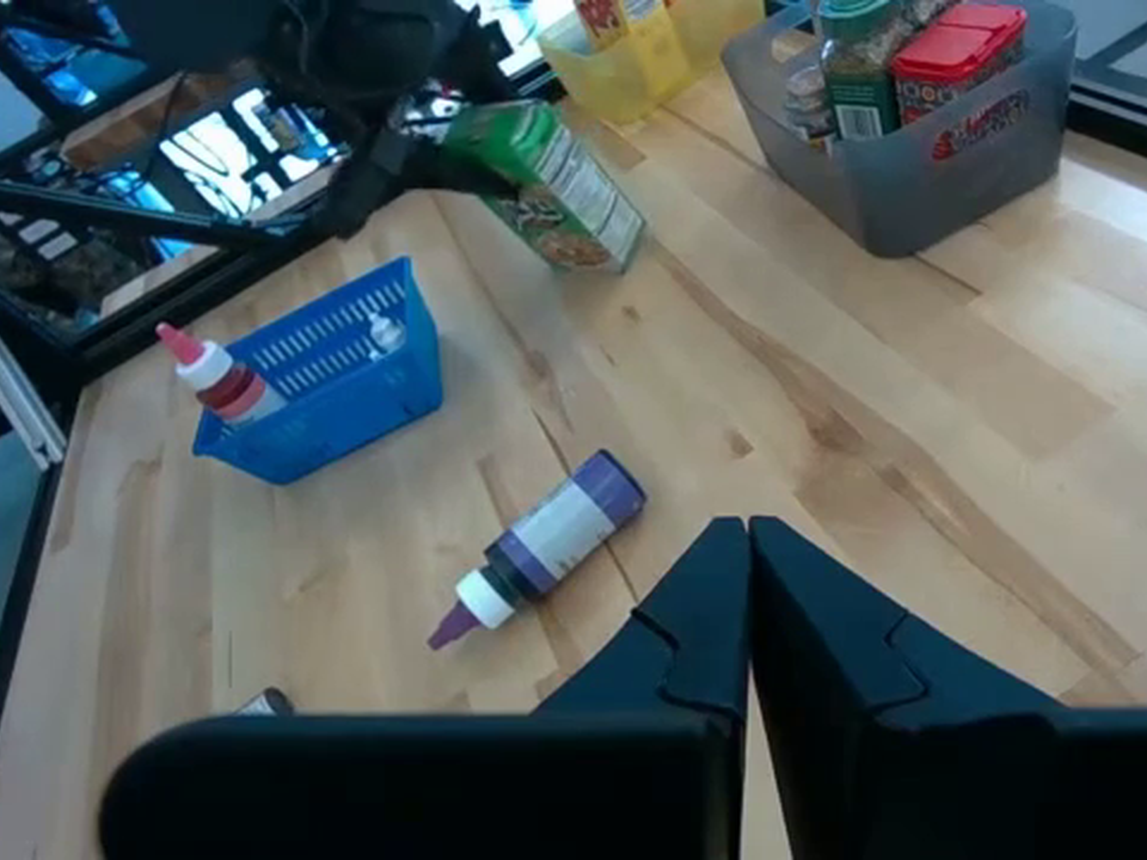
what is distance between the green cereal box @ (577, 218) and the small purple bottle @ (555, 536)
[A] 0.154 m [B] 0.223 m

[B] 0.223 m

In the real world, how wide is the small purple bottle?
[A] 0.022 m [B] 0.014 m [C] 0.054 m [D] 0.034 m

[D] 0.034 m

Would the green cereal box go between two walls 0.04 m apart?
[A] No [B] Yes

[A] No

How long does the small purple bottle measure from end to end?
[A] 0.228 m [B] 0.121 m [C] 0.064 m

[B] 0.121 m

